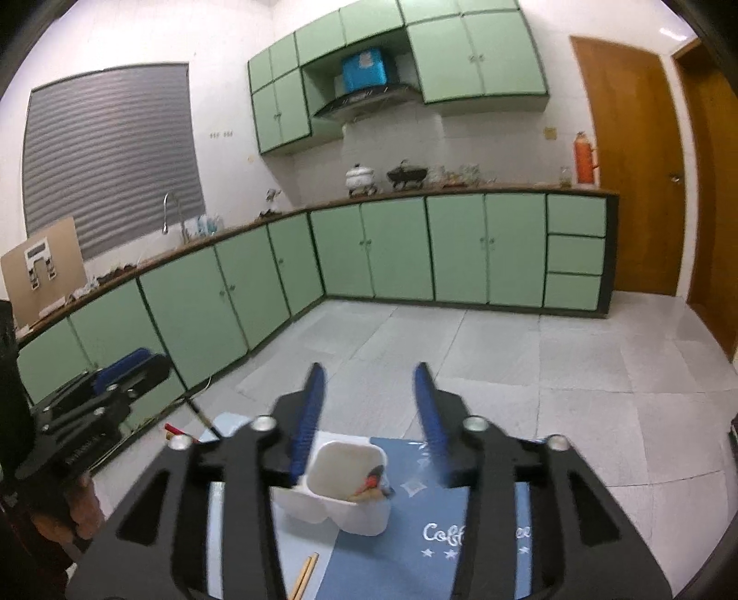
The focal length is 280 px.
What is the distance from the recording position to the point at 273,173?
2.38 metres

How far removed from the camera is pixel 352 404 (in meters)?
1.21

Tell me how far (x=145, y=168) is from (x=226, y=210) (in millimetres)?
806

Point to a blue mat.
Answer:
(415, 545)

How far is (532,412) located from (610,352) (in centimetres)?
67.1

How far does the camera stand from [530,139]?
60.96 inches

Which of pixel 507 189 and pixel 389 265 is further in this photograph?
pixel 389 265

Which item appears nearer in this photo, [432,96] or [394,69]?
[432,96]

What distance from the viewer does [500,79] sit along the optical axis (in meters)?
1.13

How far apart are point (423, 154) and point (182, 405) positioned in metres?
2.41

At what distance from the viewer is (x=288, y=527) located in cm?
27.3

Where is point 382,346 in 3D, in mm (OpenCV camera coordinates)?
(70, 252, 1598)

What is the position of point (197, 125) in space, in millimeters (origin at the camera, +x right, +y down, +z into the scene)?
(-1368, -1400, 1603)

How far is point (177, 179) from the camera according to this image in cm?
158.2

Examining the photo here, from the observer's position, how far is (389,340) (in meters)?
1.64

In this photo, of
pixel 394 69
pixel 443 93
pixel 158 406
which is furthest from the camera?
pixel 394 69

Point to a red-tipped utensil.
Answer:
(371, 483)

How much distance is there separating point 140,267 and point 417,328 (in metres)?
1.61

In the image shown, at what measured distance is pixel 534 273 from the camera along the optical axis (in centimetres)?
148.4
